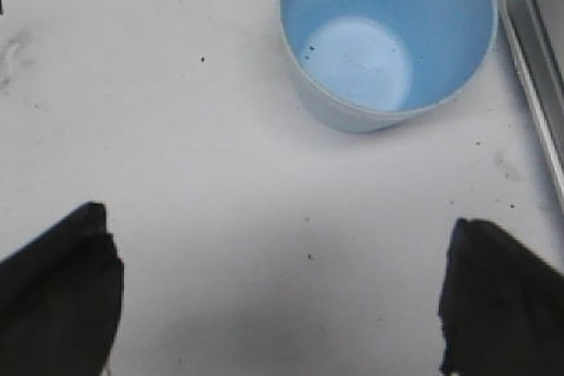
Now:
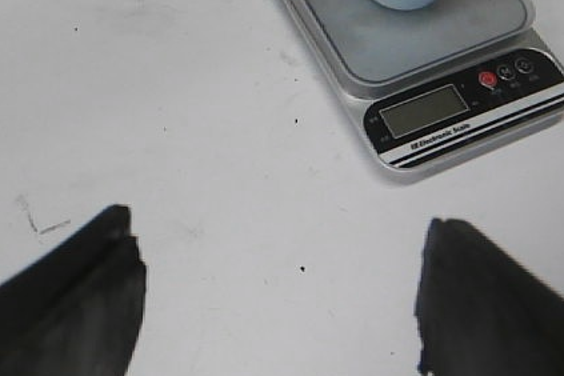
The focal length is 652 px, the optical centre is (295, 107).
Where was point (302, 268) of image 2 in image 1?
out of view
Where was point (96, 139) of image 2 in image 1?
[212, 254]
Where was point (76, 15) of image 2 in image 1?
[205, 34]
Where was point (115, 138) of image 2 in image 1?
[238, 257]
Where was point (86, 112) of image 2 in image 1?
[201, 206]
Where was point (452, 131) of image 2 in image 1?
out of view
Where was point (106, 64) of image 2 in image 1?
[238, 128]
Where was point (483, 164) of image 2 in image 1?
out of view
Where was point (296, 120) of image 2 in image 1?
hidden
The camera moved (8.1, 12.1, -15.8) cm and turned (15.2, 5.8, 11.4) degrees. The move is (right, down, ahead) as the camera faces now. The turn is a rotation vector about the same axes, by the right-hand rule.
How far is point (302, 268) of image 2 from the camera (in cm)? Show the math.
In image 1: out of view, so can't triangulate
Estimated depth: about 37.2 cm
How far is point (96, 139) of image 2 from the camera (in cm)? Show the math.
In image 1: (212, 254)
Lens distortion: small
Without the rotation = (212, 254) rotated by (-15.2, -5.8, -11.4) degrees = (185, 479)
Disparity in y = 479 - 139 = 340 px
Pixels from centre = 479 - 107 = 372 px
Depth = (focal length * move down - pixels from centre * move ahead) / disparity = (652 * 12.1 - 372 * (-15.8)) / 340 = (7889.2 - (-5877.6)) / 340 = 13766.8 / 340 = 40.5 cm
